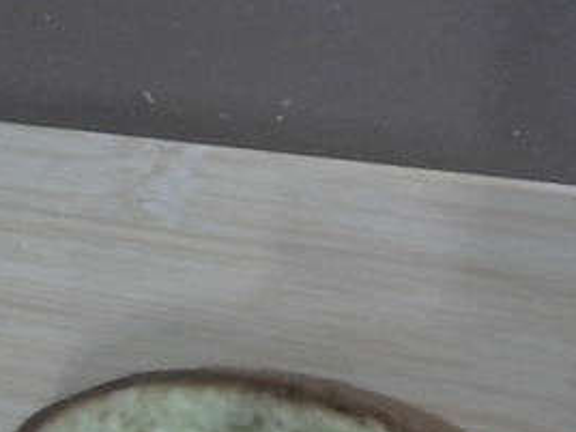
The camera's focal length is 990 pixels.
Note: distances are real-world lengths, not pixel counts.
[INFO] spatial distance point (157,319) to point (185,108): 1.9 inches
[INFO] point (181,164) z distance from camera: 7.8 inches
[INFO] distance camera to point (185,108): 8.5 inches
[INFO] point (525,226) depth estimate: 6.8 inches
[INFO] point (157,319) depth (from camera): 7.7 inches
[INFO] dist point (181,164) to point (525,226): 2.7 inches
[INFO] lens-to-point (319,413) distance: 6.3 inches
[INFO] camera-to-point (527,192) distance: 6.8 inches
